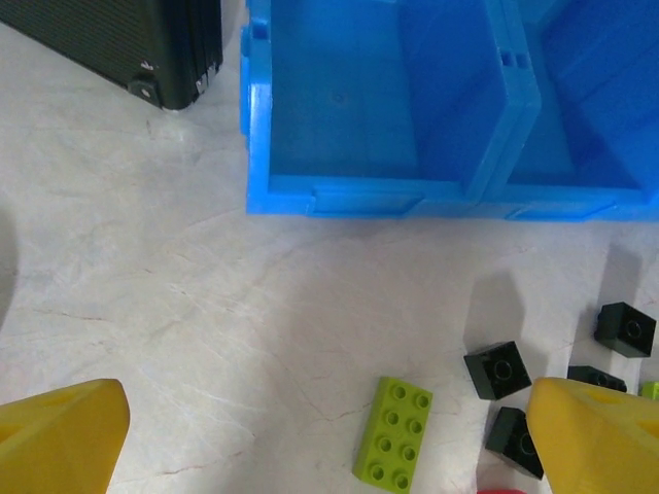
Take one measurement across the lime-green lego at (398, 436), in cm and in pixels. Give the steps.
Real span ≈ 3.5 cm
Opposite edges: (365, 427), (421, 443)
Apparent span = sqrt((421 - 365)^2 + (443 - 427)^2) = 58 px
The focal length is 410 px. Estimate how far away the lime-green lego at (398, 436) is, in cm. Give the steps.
Distance from the camera = focal length * real span / apparent span = 410 * 3.5 / 58 = 24.7 cm
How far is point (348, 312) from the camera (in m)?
0.285
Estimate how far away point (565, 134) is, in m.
0.371
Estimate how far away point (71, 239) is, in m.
0.260
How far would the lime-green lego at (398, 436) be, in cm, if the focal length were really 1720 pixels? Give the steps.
Distance from the camera = focal length * real span / apparent span = 1720 * 3.5 / 58 = 103.8 cm
